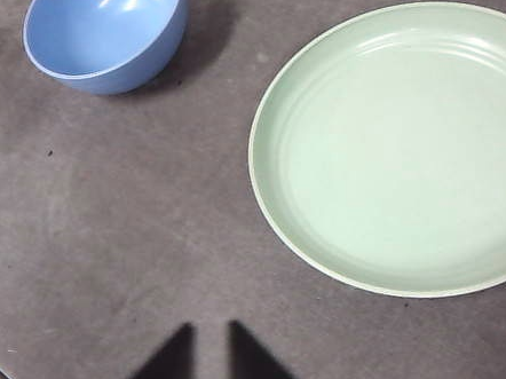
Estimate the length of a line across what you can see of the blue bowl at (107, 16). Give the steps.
True size ≈ 13.2 cm
Edges: (25, 17), (186, 17)
Size in pixels = 186 − 25 = 161 px
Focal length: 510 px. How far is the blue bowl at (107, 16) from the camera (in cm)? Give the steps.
Distance from the camera = focal length × true size / size in pixels = 510 × 13.2 / 161 = 41.8 cm
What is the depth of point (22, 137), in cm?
44.3
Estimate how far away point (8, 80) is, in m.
0.47
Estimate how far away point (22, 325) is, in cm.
37.3
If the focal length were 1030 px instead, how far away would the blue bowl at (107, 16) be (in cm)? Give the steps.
Distance from the camera = focal length × true size / size in pixels = 1030 × 13.2 / 161 = 84.4 cm
